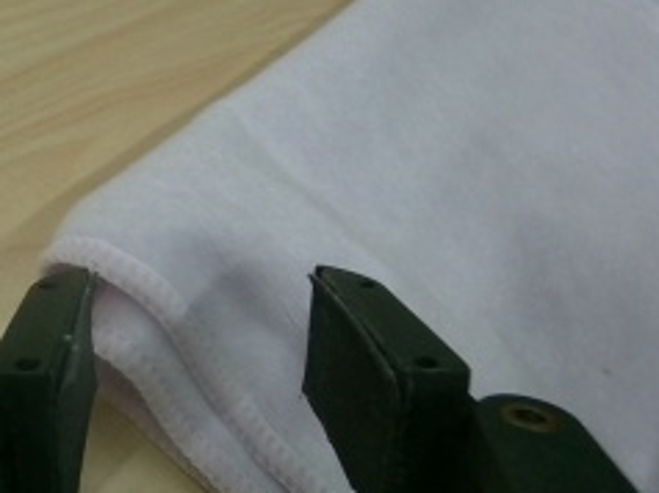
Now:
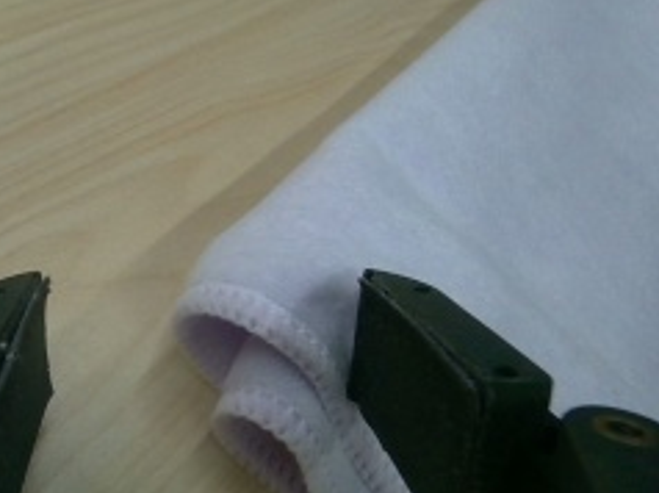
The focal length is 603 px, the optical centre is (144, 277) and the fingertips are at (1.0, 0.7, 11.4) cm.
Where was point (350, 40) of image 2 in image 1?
[241, 33]
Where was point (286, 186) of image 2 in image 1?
[150, 153]
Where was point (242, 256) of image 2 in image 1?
[99, 210]
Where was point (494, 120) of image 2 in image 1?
[357, 99]
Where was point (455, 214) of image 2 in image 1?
[309, 180]
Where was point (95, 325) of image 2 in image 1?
out of view
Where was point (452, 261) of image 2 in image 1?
[297, 213]
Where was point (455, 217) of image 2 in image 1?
[309, 182]
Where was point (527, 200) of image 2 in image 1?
[383, 169]
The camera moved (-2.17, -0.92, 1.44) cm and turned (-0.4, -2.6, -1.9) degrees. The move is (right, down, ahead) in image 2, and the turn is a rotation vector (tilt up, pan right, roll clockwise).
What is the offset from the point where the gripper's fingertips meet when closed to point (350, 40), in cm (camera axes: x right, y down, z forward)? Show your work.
In image 1: (241, 33)
Lens distortion: small
Without the rotation = (241, 33) rotated by (0.4, 2.6, 1.9) degrees = (278, 30)
Shift in x = 278 − 350 = -72 px
Pixels from centre = 278 − 144 = 134 px
Depth = (focal length × move right − pixels from centre × move ahead) / shift = (603 × (-2.17) − 134 × 1.44) / (-72) = (-1308.51 − 192.96) / (-72) = -1501.47 / (-72) = 20.9 cm
Right of the camera = (x − centre x) × depth / focal length = (350 − 144) × 20.9 / 603 = 7.1 cm
Down from the camera = (y − centre y) × depth / focal length = (40 − 277) × 20.9 / 603 = -8.2 cm
From the fingertips = (right, down, depth) − fingertips = (7.1, -8.2, 20.9) − (1.0, 0.7, 11.4) = (6.1, -8.9, 9.5) cm
Would the fingertips close on that exact spot? no
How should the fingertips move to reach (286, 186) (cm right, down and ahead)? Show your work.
In image 1: (150, 153)
Lens distortion: small
Without the rotation = (150, 153) rotated by (0.4, 2.6, 1.9) degrees = (182, 149)
Shift in x = 182 − 286 = -104 px
Pixels from centre = 182 − 144 = 38 px
Depth = (focal length × move right − pixels from centre × move ahead) / shift = (603 × (-2.17) − 38 × 1.44) / (-104) = (-1308.51 − 54.72) / (-104) = -1363.23 / (-104) = 13.1 cm
Right of the camera = (x − centre x) × depth / focal length = (286 − 144) × 13.1 / 603 = 3.1 cm
Down from the camera = (y − centre y) × depth / focal length = (186 − 277) × 13.1 / 603 = -2.0 cm
From the fingertips = (right, down, depth) − fingertips = (3.1, -2.0, 13.1) − (1.0, 0.7, 11.4) = (2.1, -2.7, 1.7) cm
Would the fingertips close on that exact spot? no
